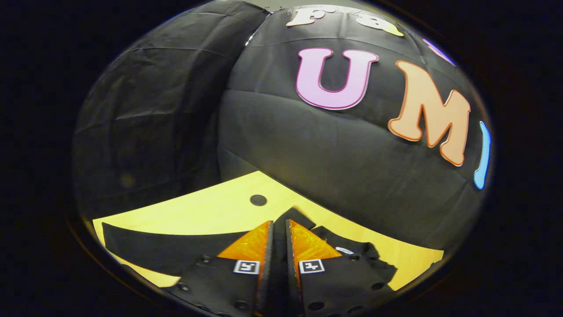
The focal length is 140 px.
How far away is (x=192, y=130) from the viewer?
63.2cm

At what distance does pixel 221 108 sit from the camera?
26.03 inches

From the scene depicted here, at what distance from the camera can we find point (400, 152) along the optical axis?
30.5 cm

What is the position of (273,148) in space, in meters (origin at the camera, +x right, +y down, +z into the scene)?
(-0.016, -0.105, 0.555)

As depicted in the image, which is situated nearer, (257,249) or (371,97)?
(257,249)

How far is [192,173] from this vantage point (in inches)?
29.82

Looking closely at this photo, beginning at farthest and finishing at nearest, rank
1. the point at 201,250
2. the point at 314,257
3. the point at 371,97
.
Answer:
the point at 371,97, the point at 201,250, the point at 314,257

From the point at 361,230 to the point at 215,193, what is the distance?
43.3 centimetres

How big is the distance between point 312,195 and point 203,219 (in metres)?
0.378

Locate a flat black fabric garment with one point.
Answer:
[167, 251]

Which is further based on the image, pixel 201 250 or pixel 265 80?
pixel 265 80

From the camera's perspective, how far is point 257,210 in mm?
345

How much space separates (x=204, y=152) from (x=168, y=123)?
291mm

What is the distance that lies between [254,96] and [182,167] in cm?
58.3

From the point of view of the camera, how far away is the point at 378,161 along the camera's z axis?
0.354 meters

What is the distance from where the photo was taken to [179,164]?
679mm

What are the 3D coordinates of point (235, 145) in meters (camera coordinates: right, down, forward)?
(-0.199, -0.143, 0.661)

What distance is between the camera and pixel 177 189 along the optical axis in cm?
73.1
